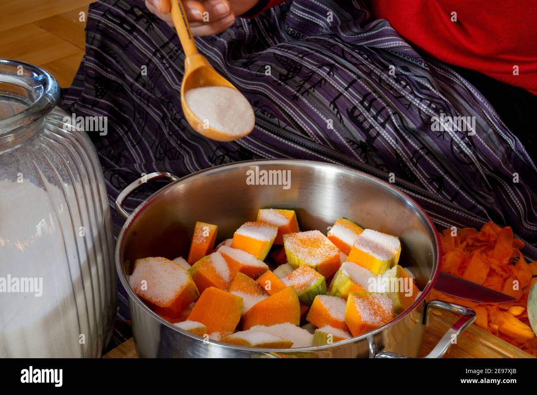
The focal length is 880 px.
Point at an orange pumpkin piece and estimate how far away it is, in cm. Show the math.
Position in the image: (163, 286)
Endpoints: (134, 265), (189, 304)
Size in pixels = sqrt((189 - 134)**2 + (304 - 265)**2) = 67 px
Actual size ~ 5.4 cm
Distance = focal length * actual size / size in pixels = 880 * 5.4 / 67 = 70.9 cm
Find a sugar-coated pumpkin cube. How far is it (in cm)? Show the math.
Position in the image: (257, 339)
Endpoints: (222, 337), (292, 343)
Size in pixels = sqrt((292 - 222)**2 + (343 - 337)**2) = 70 px
Actual size ~ 5.0 cm
Distance = focal length * actual size / size in pixels = 880 * 5.0 / 70 = 62.9 cm
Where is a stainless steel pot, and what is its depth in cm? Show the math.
Position in the image: (311, 211)
Endpoints: (121, 232), (438, 262)
Size in pixels = sqrt((438 - 121)**2 + (262 - 232)**2) = 318 px
Actual size ~ 27.5 cm
Distance = focal length * actual size / size in pixels = 880 * 27.5 / 318 = 76.1 cm
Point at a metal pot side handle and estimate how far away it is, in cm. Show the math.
Position in the image: (445, 337)
Endpoints: (374, 357), (474, 312)
Size in pixels = sqrt((474 - 374)**2 + (357 - 312)**2) = 110 px
Actual size ~ 8.2 cm
Distance = focal length * actual size / size in pixels = 880 * 8.2 / 110 = 65.6 cm
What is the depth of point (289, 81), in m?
0.99
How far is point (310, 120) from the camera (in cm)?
96.7
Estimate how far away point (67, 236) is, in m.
0.64
